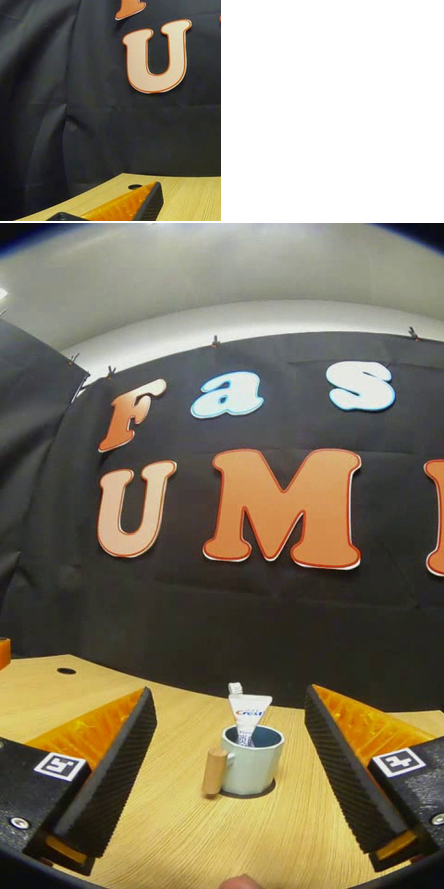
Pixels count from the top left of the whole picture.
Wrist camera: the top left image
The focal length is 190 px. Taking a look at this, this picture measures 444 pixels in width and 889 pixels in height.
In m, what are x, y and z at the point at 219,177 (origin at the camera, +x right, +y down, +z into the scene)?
(0.425, 0.334, 0.648)

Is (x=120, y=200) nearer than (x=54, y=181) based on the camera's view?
Yes

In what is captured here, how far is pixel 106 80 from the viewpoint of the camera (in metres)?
0.959

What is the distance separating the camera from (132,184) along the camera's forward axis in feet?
2.572

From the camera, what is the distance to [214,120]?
644 millimetres

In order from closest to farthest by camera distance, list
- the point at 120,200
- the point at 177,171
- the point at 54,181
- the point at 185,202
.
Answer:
the point at 120,200
the point at 185,202
the point at 177,171
the point at 54,181

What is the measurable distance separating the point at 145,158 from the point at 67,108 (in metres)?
0.576

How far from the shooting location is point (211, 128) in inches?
25.56

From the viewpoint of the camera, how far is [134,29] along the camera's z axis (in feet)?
2.851

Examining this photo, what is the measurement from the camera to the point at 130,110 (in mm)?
874

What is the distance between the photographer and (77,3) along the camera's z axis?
44.62 inches

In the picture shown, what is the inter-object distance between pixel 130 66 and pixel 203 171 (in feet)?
2.058

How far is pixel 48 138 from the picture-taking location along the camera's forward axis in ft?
3.472

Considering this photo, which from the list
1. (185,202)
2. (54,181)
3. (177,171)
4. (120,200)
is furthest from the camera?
(54,181)

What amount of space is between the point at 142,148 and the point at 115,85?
0.360 m

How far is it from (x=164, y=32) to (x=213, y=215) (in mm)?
840

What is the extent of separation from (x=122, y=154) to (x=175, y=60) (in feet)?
1.799

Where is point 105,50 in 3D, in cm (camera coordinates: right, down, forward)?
(-5.1, -35.0, 97.6)

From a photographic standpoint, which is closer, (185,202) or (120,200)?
(120,200)

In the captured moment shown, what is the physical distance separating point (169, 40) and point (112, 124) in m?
0.517

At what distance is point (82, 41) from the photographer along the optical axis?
1091 mm

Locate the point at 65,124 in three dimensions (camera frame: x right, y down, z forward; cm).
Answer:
(-28.5, 9.2, 114.0)

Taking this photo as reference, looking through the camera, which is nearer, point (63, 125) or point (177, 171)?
point (177, 171)
